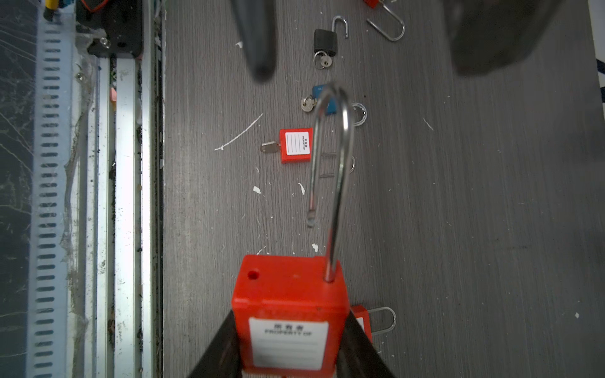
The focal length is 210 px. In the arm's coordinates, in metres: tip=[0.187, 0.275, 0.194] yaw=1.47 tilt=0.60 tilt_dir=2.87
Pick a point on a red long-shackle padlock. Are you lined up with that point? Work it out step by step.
Red long-shackle padlock: at (291, 287)
Going straight down, the gripper lands at: (287, 311)
Error right in the picture ~ -0.001 m
Error up in the picture ~ 0.016 m
Picture right, in the arm's axes = (cos(yaw), sin(yaw)) = (cos(1.47), sin(1.47)) = (0.101, 0.995)
Picture up, in the arm's axes = (-sin(yaw), cos(yaw)) = (-0.995, 0.101)
Move = error right * picture right + error up * picture up = -0.001 * (0.101, 0.995) + 0.016 * (-0.995, 0.101) = (-0.016, 0.001) m
New position = tip + move = (0.187, 0.275) + (-0.016, 0.001) = (0.171, 0.276) m
Length of the move = sqrt((-0.016)**2 + 0.001**2) = 0.016 m
Lined up (within 0.02 m)? 0.016 < 0.02, so yes
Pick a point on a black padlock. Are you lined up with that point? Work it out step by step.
Black padlock: at (325, 41)
Going straight down, the gripper lands at: (287, 311)
Error right in the picture ~ 0.072 m
Error up in the picture ~ 0.270 m
Picture right, in the arm's axes = (cos(yaw), sin(yaw)) = (cos(1.47), sin(1.47)) = (0.101, 0.995)
Picture up, in the arm's axes = (-sin(yaw), cos(yaw)) = (-0.995, 0.101)
Move = error right * picture right + error up * picture up = 0.072 * (0.101, 0.995) + 0.270 * (-0.995, 0.101) = (-0.261, 0.099) m
New position = tip + move = (0.187, 0.275) + (-0.261, 0.099) = (-0.074, 0.374) m
Length of the move = sqrt((-0.261)**2 + 0.099**2) = 0.279 m
Lined up (within 0.02 m)? 0.279 >= 0.02, so no
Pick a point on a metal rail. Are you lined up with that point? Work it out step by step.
Metal rail: at (128, 164)
Going straight down, the gripper lands at: (287, 311)
Error right in the picture ~ -0.177 m
Error up in the picture ~ 0.103 m
Picture right, in the arm's axes = (cos(yaw), sin(yaw)) = (cos(1.47), sin(1.47)) = (0.101, 0.995)
Picture up, in the arm's axes = (-sin(yaw), cos(yaw)) = (-0.995, 0.101)
Move = error right * picture right + error up * picture up = -0.177 * (0.101, 0.995) + 0.103 * (-0.995, 0.101) = (-0.120, -0.166) m
New position = tip + move = (0.187, 0.275) + (-0.120, -0.166) = (0.067, 0.109) m
Length of the move = sqrt((-0.120)**2 + (-0.166)**2) = 0.205 m
Lined up (within 0.02 m)? 0.205 >= 0.02, so no
